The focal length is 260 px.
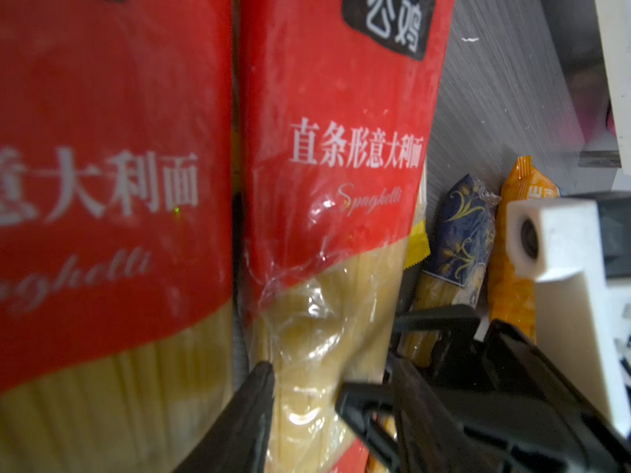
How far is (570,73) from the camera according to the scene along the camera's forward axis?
30.0 cm

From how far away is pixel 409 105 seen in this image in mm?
88

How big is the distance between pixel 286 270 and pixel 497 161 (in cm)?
25.2

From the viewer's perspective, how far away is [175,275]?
6.6 cm

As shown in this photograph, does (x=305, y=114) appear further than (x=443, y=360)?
No

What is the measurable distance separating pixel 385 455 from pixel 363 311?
5.7 centimetres

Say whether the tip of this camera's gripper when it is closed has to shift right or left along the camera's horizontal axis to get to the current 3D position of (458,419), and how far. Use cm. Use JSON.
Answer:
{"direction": "right", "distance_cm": 4.8}

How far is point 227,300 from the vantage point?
0.280 ft

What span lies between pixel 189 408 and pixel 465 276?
17.9cm

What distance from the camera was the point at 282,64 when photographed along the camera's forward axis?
6.7 cm

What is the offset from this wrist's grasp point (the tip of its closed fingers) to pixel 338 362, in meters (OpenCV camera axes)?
(0.005, 0.001, 0.015)

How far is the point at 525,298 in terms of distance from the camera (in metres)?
0.24

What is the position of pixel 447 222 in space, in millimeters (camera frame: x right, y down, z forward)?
(97, -10, 188)

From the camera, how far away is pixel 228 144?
72 millimetres

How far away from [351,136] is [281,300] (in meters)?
0.06

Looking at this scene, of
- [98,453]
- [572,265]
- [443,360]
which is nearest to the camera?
[98,453]

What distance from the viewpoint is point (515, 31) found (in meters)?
0.21

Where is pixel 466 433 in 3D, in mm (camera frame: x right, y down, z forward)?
(56, 68, 96)

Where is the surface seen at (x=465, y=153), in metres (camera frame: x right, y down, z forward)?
(0.125, -0.064, 0.209)

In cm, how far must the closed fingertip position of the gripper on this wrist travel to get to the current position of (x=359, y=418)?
3.5

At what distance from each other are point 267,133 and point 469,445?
0.09m

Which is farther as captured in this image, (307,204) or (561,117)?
(561,117)

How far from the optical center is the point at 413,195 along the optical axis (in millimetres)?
110

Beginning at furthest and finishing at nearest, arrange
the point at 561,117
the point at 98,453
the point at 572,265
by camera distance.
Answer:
the point at 561,117 → the point at 572,265 → the point at 98,453

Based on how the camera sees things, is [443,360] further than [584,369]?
Yes

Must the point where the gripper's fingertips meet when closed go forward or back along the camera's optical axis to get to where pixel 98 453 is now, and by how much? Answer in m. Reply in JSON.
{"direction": "back", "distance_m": 0.030}

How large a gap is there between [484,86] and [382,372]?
220 millimetres
